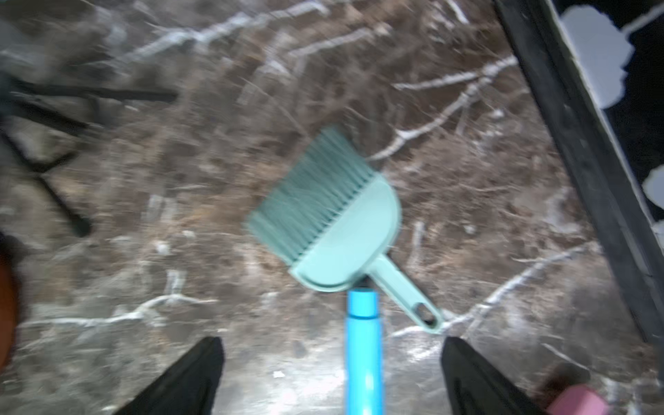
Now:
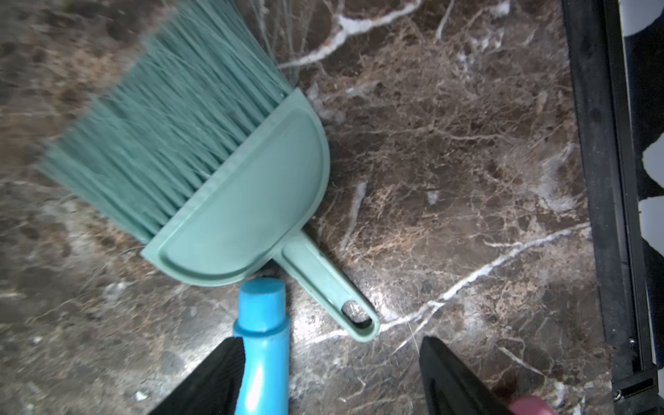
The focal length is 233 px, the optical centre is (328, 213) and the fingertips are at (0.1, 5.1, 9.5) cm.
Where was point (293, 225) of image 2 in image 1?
[377, 251]
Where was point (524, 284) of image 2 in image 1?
[552, 290]
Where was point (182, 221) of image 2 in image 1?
[311, 250]
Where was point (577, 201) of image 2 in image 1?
[580, 225]
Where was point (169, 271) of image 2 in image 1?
[305, 282]
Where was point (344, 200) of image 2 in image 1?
[408, 234]
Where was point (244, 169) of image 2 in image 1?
[348, 219]
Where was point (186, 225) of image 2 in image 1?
[314, 253]
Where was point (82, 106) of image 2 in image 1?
[260, 190]
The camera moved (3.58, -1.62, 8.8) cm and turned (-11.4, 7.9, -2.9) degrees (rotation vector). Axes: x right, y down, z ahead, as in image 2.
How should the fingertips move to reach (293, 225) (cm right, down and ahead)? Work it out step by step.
In image 1: (377, 251)
Lens distortion: small
Corrected for the turn = (377, 251) rotated by (11.4, -7.9, 2.9) degrees = (343, 206)
Parallax in x = 343 - 293 = 50 px
Pixels from centre = 343 - 328 = 15 px
Depth = (focal length * move right - pixels from centre * move ahead) / parallax = (233 * 3.58 - 15 * 8.8) / 50 = (834.14 - 132) / 50 = 702.14 / 50 = 14.0 cm
Right of the camera = (x - centre x) * depth / focal length = (293 - 328) * 14.0 / 233 = -2.1 cm
Down from the camera = (y - centre y) * depth / focal length = (225 - 213) * 14.0 / 233 = 0.7 cm
From the fingertips = (right, down, depth) - fingertips = (-2.1, 0.7, 14.0) - (0.1, 5.1, 9.5) = (-2.2, -4.4, 4.5) cm
Is that point where the fingertips would close? no
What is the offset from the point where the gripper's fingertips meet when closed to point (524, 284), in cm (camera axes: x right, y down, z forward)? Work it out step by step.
In image 1: (552, 290)
Lens distortion: small
Corrected for the turn = (552, 290) rotated by (11.4, -7.9, 2.9) degrees = (487, 244)
Parallax in y = 244 - 284 = -40 px
Pixels from centre = 244 - 213 = 31 px
Depth = (focal length * move down - pixels from centre * move ahead) / parallax = (233 * (-1.62) - 31 * 8.8) / (-40) = (-377.46 - 272.8) / (-40) = -650.26 / (-40) = 16.3 cm
Right of the camera ≈ 13.8 cm
Down from the camera ≈ 4.6 cm
From the fingertips = (right, down, depth) - fingertips = (13.8, 4.6, 16.3) - (0.1, 5.1, 9.5) = (13.7, -0.5, 6.8) cm
Is that point where the fingertips would close? no
